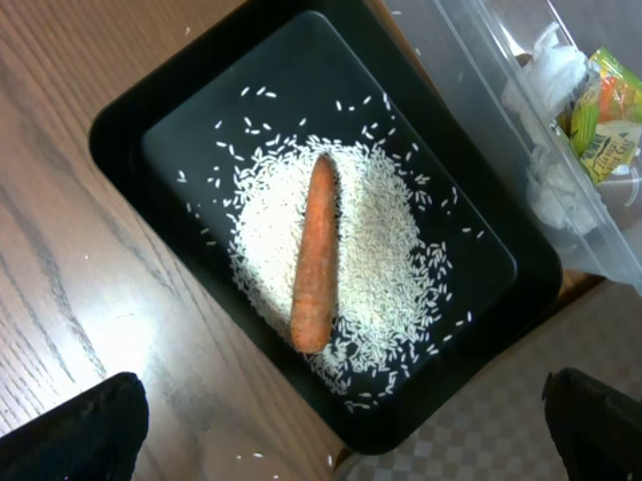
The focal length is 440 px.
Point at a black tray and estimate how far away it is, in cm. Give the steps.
Location: (308, 47)
Edges: (194, 42), (477, 369)
Span in pixels = √((477 - 194)² + (369 - 42)²) = 432 px
Real span ≈ 27.3 cm
Depth = focal length · real span / span in pixels = 440 · 27.3 / 432 = 27.8 cm
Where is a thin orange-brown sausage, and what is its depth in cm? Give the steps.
Location: (314, 295)
Edges: (309, 353), (327, 157)
Span in pixels = √((327 - 309)² + (353 - 157)²) = 197 px
Real span ≈ 13.0 cm
Depth = focal length · real span / span in pixels = 440 · 13.0 / 197 = 29.0 cm
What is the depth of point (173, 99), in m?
0.28
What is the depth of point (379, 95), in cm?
30.9
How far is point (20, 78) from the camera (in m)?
0.27
